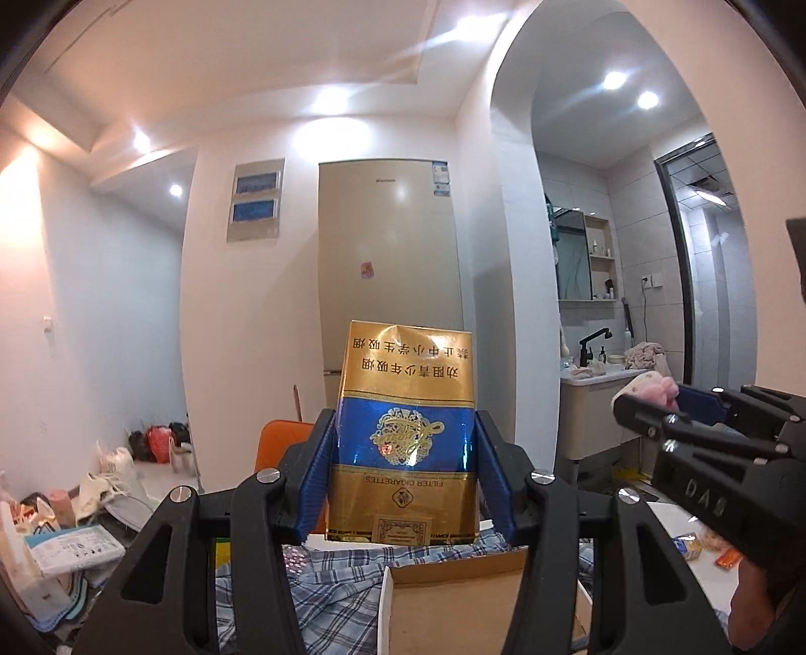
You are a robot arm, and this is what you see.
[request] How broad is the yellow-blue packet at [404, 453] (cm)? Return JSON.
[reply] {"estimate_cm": 4.8}
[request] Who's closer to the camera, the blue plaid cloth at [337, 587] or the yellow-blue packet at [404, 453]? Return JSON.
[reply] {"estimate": "yellow-blue packet"}
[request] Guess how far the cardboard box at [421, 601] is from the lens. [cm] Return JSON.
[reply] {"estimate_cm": 29.8}
